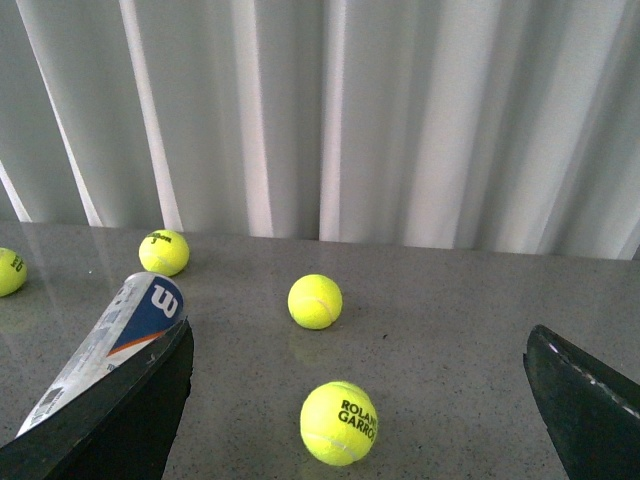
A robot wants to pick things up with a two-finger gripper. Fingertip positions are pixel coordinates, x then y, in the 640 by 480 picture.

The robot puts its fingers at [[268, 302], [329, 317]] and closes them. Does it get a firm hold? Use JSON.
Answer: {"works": false, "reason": "slips"}

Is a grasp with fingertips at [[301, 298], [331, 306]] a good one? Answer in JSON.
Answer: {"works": false, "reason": "too_narrow"}

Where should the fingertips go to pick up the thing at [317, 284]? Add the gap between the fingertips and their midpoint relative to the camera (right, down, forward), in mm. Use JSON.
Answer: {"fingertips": [[279, 306], [350, 300]], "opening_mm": 89, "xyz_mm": [-6, 73, 497]}

